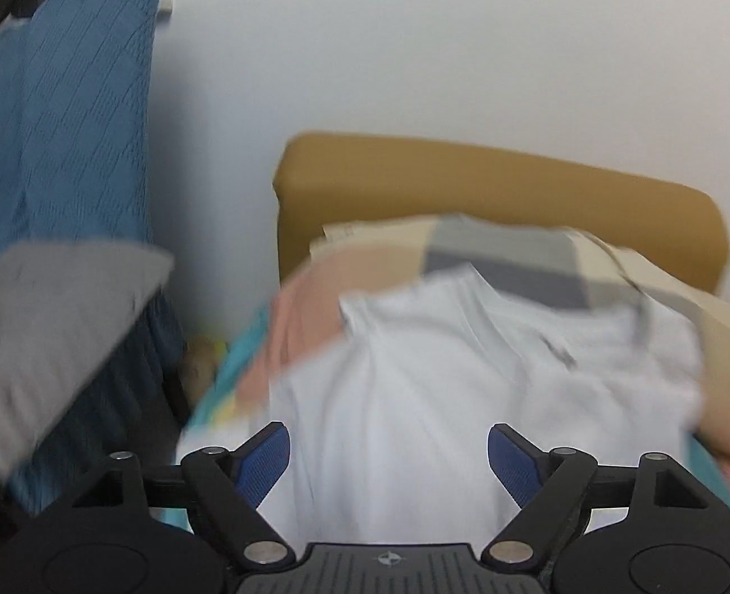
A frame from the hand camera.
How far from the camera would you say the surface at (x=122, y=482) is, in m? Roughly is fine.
Looks like 0.08 meters.
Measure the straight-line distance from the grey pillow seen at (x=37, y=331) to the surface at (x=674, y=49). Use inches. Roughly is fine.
Around 42 inches, point to point.
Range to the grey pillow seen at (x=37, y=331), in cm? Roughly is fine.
Estimated at 40 centimeters.
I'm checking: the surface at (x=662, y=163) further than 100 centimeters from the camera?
no
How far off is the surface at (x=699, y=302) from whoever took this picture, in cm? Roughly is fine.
The surface at (x=699, y=302) sits about 33 centimeters away.
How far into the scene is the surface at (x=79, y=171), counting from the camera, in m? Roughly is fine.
The depth is 0.53 meters.
